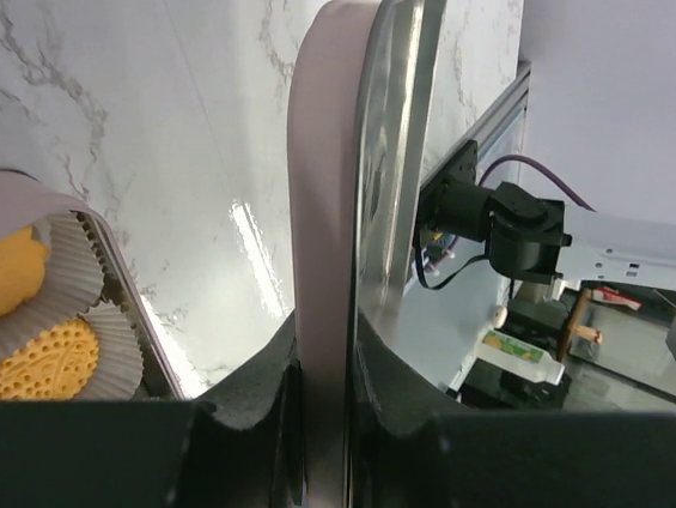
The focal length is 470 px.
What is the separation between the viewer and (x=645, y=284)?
1.468 ft

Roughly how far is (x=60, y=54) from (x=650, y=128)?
2.439 feet

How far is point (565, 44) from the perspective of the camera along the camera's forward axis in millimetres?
658

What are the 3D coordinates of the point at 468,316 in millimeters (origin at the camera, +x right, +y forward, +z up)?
(233, 844, -113)

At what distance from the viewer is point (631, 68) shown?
2.074 feet

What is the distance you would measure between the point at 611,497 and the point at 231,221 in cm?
29.2

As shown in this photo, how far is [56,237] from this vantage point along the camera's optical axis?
200mm

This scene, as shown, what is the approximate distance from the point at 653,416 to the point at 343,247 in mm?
53

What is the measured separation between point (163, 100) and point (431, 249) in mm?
422

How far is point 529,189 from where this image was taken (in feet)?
2.76

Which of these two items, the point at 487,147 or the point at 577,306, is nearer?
the point at 487,147

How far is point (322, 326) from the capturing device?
3.48 inches

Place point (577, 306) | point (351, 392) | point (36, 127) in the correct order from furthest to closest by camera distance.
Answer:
point (577, 306), point (36, 127), point (351, 392)

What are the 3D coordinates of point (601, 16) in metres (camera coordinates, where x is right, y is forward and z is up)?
(0.344, 0.611, 0.311)

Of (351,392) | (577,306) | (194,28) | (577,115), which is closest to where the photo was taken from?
(351,392)

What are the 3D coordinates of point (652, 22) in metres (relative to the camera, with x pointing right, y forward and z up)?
(0.394, 0.585, 0.290)

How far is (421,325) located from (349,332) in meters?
0.59

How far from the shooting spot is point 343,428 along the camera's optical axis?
97mm

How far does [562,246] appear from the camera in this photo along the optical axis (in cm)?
45.6

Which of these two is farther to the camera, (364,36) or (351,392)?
(351,392)

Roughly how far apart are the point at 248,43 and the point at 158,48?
0.06 metres

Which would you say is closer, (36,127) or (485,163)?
(36,127)

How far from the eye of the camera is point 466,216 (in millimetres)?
522
